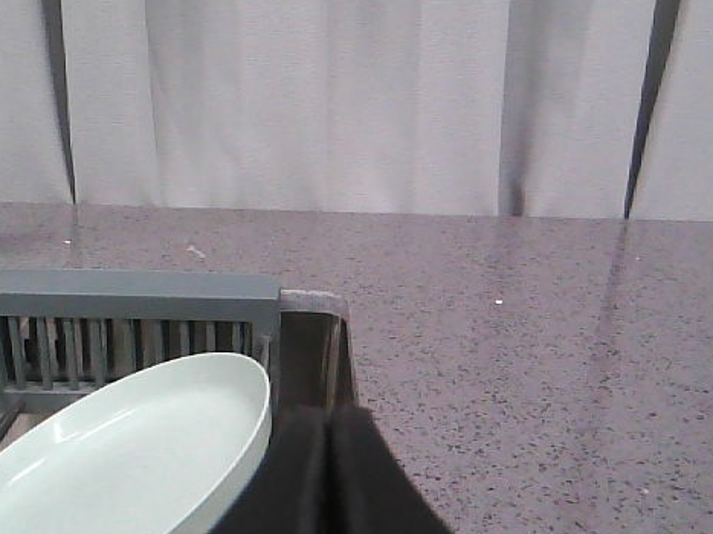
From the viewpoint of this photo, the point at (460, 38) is 62.0 cm away.
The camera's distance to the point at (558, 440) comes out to 32.3 cm.
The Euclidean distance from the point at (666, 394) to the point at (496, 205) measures 32.8 cm.
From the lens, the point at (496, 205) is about 67.4 cm away.
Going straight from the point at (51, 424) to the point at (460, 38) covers 42.8 cm.
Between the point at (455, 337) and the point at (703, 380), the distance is 12.5 cm.
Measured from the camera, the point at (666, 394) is 36.9 cm away.
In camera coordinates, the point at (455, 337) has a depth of 42.1 cm.
